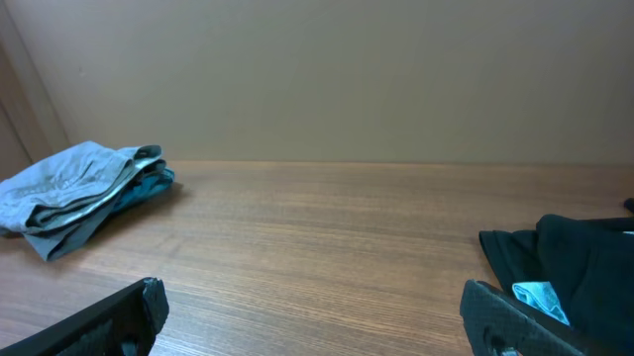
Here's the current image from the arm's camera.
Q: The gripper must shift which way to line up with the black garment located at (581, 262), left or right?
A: Right, no doubt.
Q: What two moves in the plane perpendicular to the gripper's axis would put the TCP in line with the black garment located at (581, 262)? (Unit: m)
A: It's 0.253 m to the right and 0.129 m down.
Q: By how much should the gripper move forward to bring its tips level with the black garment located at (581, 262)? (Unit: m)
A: Looks like 0.172 m.
